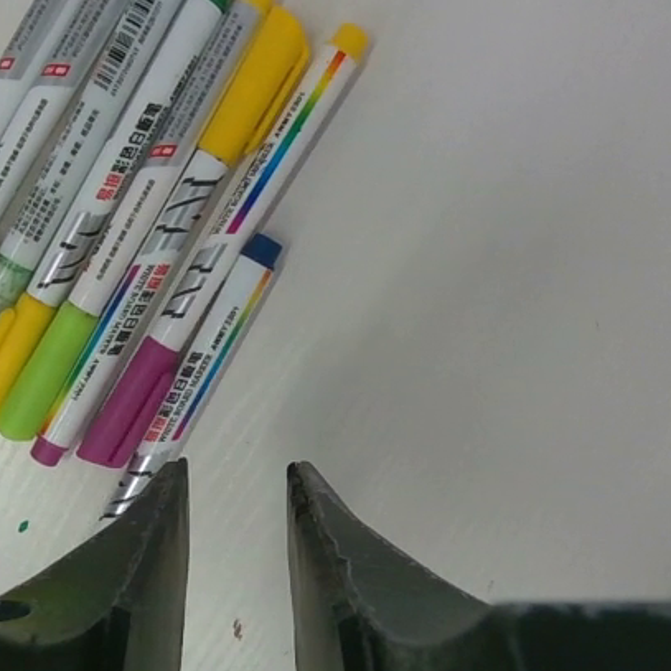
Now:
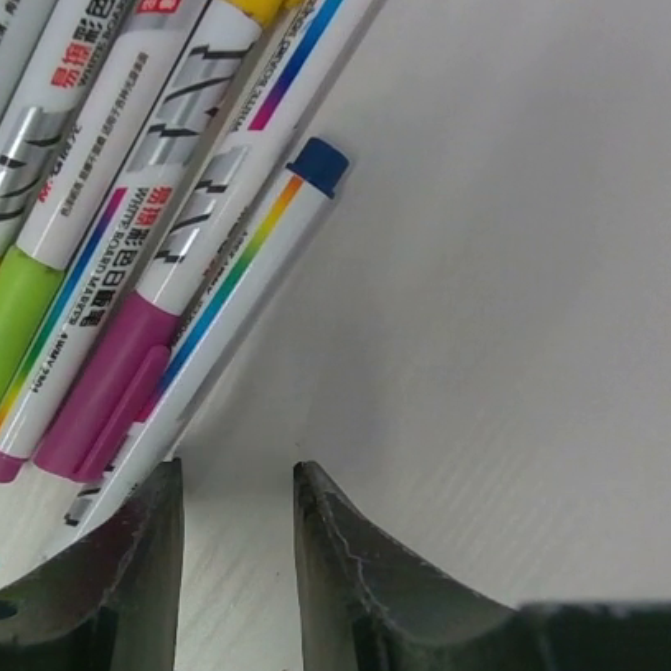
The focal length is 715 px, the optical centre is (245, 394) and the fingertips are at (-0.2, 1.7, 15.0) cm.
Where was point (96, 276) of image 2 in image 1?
[119, 321]
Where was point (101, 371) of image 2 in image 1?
[124, 388]
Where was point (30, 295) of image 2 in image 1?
[76, 333]
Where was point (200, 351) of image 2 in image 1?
[191, 377]
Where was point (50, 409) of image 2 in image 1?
[86, 413]
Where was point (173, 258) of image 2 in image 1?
[177, 314]
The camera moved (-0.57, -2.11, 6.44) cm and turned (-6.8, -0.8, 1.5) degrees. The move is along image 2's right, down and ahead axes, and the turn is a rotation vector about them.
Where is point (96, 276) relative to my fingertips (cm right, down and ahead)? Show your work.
In image 1: (119, 321)
Lens distortion: small
Corrected for the turn = (119, 321) rotated by (6.8, 0.8, -1.5) degrees = (124, 237)
Parallax in y = 237 - 276 = -39 px
Pixels from centre = 237 - 394 = -157 px
Depth = (focal length × move down - pixels from centre × move ahead) / parallax = (715 × (-2.11) - (-157) × 6.44) / (-39) = (-1508.65 - (-1011.08)) / (-39) = -497.57 / (-39) = 12.8 cm
Right of the camera = (x - centre x) × depth / focal length = (96 - 245) × 12.8 / 715 = -2.7 cm
Down from the camera = (y - centre y) × depth / focal length = (276 - 394) × 12.8 / 715 = -2.1 cm
Offset = (right, down, depth) - fingertips = (-2.7, -2.1, 12.8) - (-0.2, 1.7, 15.0) = (-2.5, -3.8, -2.2) cm
Between the fingers? no
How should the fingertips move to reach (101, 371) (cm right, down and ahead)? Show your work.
In image 1: (124, 388)
Lens distortion: small
Corrected for the turn = (124, 388) rotated by (6.8, 0.8, -1.5) degrees = (132, 306)
Parallax in y = 306 - 371 = -65 px
Pixels from centre = 306 - 394 = -88 px
Depth = (focal length × move down - pixels from centre × move ahead) / parallax = (715 × (-2.11) - (-88) × 6.44) / (-65) = (-1508.65 - (-566.72)) / (-65) = -941.93 / (-65) = 14.5 cm
Right of the camera = (x - centre x) × depth / focal length = (101 - 245) × 14.5 / 715 = -2.9 cm
Down from the camera = (y - centre y) × depth / focal length = (371 - 394) × 14.5 / 715 = -0.5 cm
Offset = (right, down, depth) - fingertips = (-2.9, -0.5, 14.5) - (-0.2, 1.7, 15.0) = (-2.7, -2.2, -0.5) cm
Between the fingers? maybe
